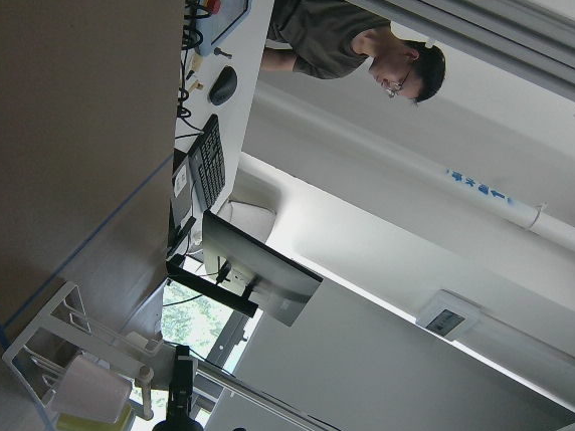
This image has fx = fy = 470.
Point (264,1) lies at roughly 1.23 m from the camera.
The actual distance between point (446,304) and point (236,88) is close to 1.79 m.
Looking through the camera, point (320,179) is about 2.47 m away.
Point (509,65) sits 0.50 m from the camera.
